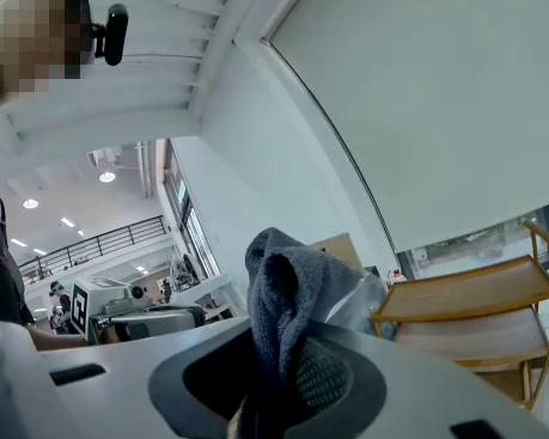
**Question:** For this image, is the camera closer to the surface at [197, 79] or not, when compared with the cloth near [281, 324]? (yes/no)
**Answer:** no

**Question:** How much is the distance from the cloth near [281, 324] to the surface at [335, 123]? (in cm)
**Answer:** 121.9 centimetres

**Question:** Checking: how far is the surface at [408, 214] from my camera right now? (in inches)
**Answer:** 32.7 inches

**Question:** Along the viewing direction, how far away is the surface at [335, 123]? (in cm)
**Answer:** 103.7 centimetres

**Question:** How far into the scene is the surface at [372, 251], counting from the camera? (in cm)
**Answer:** 83.5 centimetres

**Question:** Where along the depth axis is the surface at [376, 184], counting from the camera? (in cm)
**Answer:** 94.2 centimetres

